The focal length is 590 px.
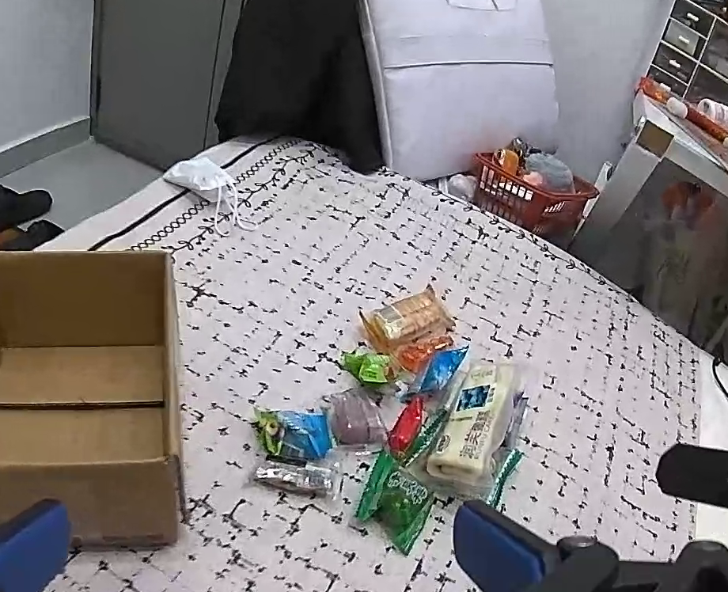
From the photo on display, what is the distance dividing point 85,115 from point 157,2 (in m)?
0.462

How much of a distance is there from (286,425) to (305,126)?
0.503m

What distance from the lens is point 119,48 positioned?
1473mm

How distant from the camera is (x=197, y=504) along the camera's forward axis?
367 millimetres

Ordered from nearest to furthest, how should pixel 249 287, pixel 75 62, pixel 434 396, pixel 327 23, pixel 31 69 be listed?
1. pixel 434 396
2. pixel 249 287
3. pixel 327 23
4. pixel 31 69
5. pixel 75 62

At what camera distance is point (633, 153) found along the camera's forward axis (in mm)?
668

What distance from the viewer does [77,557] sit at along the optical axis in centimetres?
31.0

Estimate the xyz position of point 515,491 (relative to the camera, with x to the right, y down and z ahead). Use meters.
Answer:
(0.122, 0.147, 0.431)

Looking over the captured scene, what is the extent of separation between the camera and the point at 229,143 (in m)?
0.766

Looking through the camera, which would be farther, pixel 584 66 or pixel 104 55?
pixel 104 55

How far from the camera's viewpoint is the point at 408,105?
756 mm

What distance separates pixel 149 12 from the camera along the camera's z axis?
137.8cm

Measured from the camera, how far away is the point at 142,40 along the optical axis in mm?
1428

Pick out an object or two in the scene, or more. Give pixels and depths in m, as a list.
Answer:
- red basket (532, 193): 0.745 m
- desk (718, 180): 0.614 m
- long white pack (473, 426): 0.410 m
- white face mask (204, 179): 0.627 m
- grey bag (461, 66): 0.785 m
- patterned bedspread (430, 256): 0.665 m

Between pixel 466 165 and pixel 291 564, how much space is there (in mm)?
642

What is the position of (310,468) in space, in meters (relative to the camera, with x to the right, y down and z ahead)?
(-0.035, 0.116, 0.387)

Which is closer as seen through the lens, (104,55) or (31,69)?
(31,69)

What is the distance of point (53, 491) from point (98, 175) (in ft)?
4.691
